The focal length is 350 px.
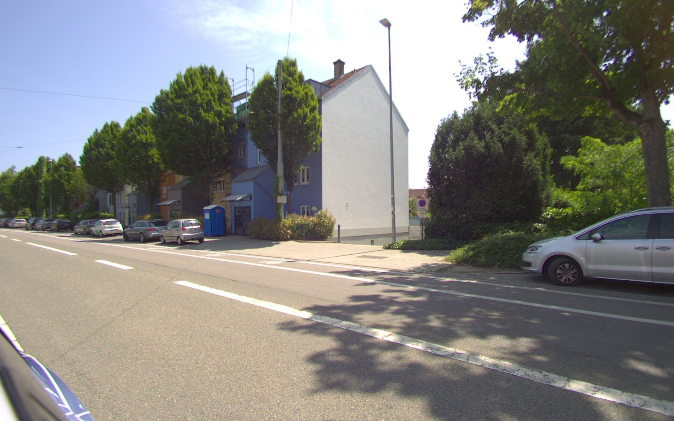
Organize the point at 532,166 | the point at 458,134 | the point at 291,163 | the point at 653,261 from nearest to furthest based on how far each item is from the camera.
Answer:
the point at 653,261 → the point at 532,166 → the point at 458,134 → the point at 291,163

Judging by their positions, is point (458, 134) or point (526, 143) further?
point (458, 134)

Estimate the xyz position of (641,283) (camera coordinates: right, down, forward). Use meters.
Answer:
(6.13, 1.42, 6.93)

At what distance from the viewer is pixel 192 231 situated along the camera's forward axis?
21.0m

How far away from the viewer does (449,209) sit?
16.0m

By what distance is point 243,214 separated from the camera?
25.4 meters

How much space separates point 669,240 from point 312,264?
8.80m

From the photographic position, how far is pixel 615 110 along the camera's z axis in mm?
9981

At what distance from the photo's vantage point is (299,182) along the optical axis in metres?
25.3

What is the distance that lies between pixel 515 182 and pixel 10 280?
16.6 meters

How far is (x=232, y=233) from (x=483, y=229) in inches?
712

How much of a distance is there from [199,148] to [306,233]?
1089 cm

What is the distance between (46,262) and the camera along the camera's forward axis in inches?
459

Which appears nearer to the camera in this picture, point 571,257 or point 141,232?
point 571,257

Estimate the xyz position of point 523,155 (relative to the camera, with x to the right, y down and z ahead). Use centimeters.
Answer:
(778, -210, 1421)

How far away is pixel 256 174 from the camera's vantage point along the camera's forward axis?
2565 centimetres

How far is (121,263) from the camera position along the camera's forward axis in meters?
11.0

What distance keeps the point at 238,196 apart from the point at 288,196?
202 inches

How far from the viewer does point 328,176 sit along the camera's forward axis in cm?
2424

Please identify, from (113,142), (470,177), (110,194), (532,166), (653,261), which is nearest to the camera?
(653,261)

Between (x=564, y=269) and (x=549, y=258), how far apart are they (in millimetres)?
375

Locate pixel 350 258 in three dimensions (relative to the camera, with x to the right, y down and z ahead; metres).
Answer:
(0.74, 1.83, 13.40)

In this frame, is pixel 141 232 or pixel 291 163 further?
pixel 141 232
